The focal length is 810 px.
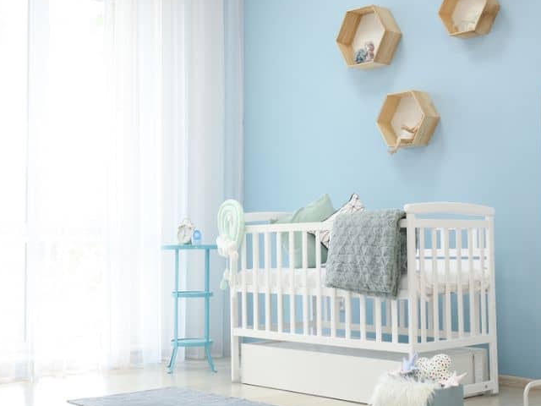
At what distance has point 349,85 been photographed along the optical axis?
4147 millimetres

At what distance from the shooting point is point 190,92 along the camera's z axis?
14.7ft

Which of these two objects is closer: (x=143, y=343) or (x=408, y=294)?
(x=408, y=294)

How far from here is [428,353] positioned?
330 centimetres

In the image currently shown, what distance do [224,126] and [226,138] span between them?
0.23 feet

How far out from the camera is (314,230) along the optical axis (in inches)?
133

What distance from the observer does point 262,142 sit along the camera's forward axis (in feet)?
15.1

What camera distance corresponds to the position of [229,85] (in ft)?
15.4

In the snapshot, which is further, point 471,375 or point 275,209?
point 275,209

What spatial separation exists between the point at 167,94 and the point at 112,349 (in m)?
1.37

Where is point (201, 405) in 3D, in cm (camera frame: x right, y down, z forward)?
(-26, 75, 301)

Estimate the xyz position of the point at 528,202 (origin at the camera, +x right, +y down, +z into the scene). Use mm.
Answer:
(1074, -2, 3406)

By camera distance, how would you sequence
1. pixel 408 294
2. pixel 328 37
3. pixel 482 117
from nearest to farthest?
pixel 408 294 < pixel 482 117 < pixel 328 37

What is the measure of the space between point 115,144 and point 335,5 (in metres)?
1.34

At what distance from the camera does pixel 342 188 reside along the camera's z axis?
13.6ft

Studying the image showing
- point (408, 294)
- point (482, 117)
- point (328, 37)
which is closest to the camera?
point (408, 294)

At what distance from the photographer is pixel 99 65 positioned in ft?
13.4

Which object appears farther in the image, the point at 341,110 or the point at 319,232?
the point at 341,110

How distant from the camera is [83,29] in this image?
4037mm

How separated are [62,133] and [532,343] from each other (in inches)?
92.5

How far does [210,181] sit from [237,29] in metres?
0.92

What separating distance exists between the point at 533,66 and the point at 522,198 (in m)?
0.55

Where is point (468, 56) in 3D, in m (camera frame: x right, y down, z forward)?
(0.88, -0.65, 3.64)
